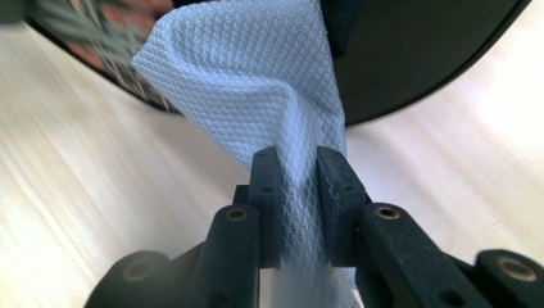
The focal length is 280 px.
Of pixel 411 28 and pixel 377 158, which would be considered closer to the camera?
pixel 411 28

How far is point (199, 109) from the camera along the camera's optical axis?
3.99 inches

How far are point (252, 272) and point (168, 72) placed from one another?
0.238 ft

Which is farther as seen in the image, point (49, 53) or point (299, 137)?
point (49, 53)

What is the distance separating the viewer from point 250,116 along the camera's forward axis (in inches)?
3.95

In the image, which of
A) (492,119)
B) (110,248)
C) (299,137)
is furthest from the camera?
(492,119)

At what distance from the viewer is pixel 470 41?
3.74 inches

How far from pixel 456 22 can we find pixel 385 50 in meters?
0.024

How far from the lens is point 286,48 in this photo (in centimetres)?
9.0

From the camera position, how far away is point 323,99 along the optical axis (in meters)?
0.101

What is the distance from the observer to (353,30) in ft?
0.292

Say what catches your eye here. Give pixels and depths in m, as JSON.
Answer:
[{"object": "white wipe cloth", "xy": [257, 82], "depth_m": 0.097}]

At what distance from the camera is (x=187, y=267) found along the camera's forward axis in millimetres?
60

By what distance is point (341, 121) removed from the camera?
0.107 m

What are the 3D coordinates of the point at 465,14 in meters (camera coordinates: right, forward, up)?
(0.061, 0.087, 0.044)

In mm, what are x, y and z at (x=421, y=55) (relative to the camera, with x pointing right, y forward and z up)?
(57, 105, 37)

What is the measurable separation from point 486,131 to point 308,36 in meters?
0.159

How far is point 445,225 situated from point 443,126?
62 mm
